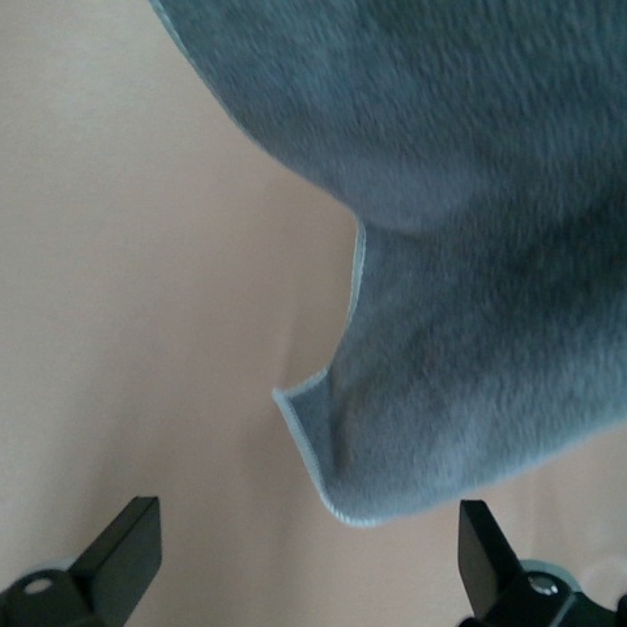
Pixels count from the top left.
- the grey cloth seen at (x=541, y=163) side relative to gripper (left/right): right
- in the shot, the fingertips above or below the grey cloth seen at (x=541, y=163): below
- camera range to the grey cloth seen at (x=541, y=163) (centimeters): 12.9
